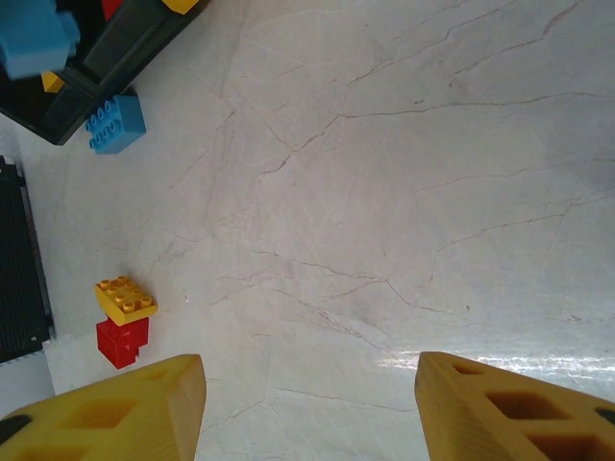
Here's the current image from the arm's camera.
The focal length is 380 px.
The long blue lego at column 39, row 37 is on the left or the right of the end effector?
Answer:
Left
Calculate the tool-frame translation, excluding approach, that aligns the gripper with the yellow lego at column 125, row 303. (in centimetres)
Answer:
Left by 16.6 centimetres, down by 13.9 centimetres
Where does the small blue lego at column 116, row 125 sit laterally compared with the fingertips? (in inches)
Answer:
Left by 6.0 inches
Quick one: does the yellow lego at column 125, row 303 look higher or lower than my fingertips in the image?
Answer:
Higher
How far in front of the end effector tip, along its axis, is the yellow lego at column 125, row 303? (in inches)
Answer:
8.4 inches
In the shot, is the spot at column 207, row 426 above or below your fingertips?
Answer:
Below
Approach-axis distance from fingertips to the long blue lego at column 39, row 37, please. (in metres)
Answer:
0.082 metres
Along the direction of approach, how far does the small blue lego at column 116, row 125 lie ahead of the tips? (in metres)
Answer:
0.242 metres
